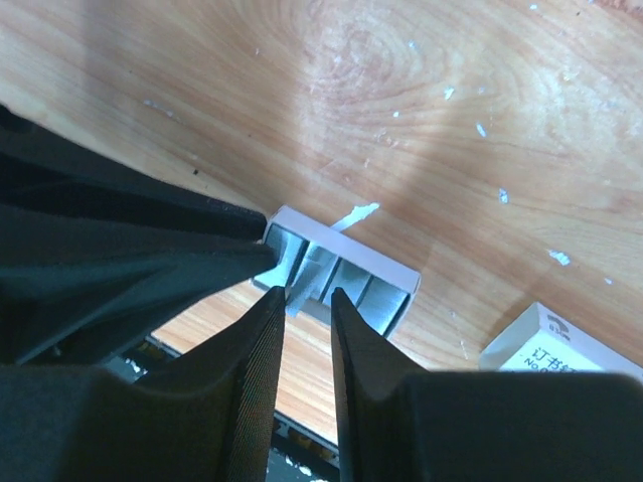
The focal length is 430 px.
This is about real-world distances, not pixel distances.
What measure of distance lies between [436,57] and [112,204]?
100mm

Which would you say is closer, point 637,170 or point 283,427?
point 637,170

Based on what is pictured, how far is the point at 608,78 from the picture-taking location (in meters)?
0.11

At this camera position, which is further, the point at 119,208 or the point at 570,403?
the point at 119,208

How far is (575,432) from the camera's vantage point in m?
0.03

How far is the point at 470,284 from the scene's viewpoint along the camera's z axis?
14.6 centimetres

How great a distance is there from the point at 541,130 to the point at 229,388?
0.342 feet

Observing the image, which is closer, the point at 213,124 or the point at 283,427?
the point at 213,124

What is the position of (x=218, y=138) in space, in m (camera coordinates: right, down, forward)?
(-0.036, -0.037, 0.154)

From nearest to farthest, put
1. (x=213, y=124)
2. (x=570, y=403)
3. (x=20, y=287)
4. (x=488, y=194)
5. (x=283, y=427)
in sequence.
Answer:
1. (x=570, y=403)
2. (x=20, y=287)
3. (x=488, y=194)
4. (x=213, y=124)
5. (x=283, y=427)

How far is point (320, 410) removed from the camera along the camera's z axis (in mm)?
202

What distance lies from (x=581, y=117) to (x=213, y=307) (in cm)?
15.6

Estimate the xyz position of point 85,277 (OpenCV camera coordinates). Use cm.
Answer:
(-6.0, 0.9, 11.0)

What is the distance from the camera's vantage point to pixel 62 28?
0.15 m

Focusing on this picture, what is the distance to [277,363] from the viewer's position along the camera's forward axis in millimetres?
130

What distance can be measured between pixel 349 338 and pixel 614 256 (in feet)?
0.28

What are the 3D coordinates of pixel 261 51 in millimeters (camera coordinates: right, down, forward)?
(-19, -59, 134)

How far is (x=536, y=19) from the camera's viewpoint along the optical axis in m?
0.11

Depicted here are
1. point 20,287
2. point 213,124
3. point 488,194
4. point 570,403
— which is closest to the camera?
point 570,403

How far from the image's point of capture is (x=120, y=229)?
0.371 feet

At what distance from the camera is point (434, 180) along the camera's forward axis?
0.13m

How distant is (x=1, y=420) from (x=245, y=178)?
131 millimetres

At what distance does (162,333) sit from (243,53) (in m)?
0.14
